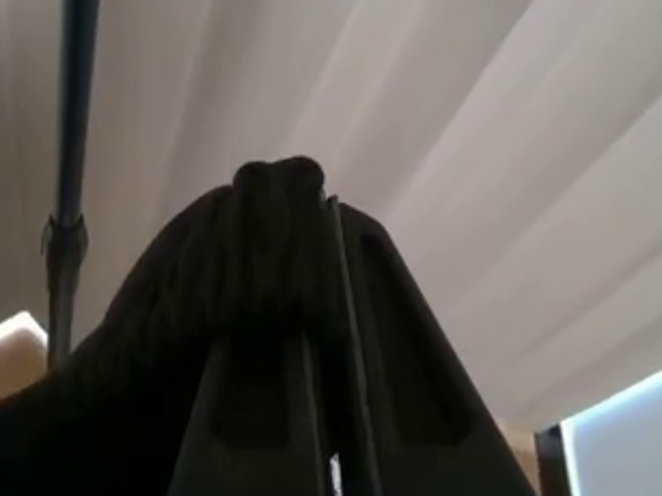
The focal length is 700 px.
Compared with point (652, 369), is point (119, 167) closer to the camera?
Options: Yes | No
Answer: Yes
Depth to point (563, 356), please.
Options: 47.3 inches | 27.7 inches
Answer: 47.3 inches
Along the viewing direction, how far away is point (576, 236)?
Options: 57.9 inches | 38.1 inches
Answer: 38.1 inches
For the log: distance between point (563, 356) and point (576, 236)?
Options: 6.8 inches | 12.2 inches
Answer: 12.2 inches
